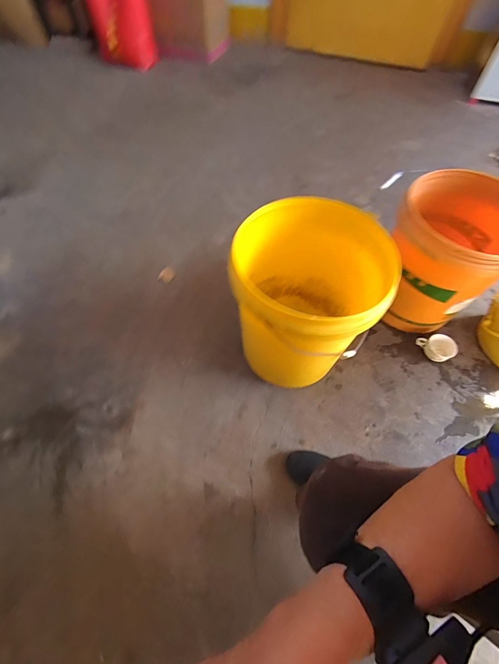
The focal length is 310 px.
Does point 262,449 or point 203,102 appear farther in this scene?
point 203,102

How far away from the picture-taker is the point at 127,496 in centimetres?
69.3

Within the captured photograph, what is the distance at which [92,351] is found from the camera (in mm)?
849

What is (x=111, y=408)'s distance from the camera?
792mm

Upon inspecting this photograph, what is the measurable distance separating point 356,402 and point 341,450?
0.13m

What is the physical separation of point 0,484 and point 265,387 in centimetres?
63.7

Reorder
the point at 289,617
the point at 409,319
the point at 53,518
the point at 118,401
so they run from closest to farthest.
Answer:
the point at 289,617 → the point at 53,518 → the point at 118,401 → the point at 409,319

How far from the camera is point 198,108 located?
5.386 feet

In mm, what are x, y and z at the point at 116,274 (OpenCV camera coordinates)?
(-431, -188, 1018)

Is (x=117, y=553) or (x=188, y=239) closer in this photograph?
(x=117, y=553)

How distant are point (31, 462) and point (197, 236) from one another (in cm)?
84.6

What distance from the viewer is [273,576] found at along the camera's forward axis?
634 mm

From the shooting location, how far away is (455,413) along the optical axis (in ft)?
2.64

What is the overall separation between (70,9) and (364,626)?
116.61 inches

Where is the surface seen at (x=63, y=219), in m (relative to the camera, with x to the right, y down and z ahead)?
(-0.679, -0.410, 1.144)

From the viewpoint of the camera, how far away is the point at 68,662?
0.57 meters

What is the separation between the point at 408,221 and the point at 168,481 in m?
0.78

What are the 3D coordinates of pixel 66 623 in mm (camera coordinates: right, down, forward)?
(-344, 549, 589)

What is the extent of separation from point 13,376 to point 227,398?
0.57 m

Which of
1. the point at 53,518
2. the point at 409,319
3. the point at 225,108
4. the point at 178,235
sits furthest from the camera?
the point at 225,108

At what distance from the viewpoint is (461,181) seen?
75.3 cm

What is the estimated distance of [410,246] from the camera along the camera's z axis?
71.3cm

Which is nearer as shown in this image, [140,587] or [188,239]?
[140,587]
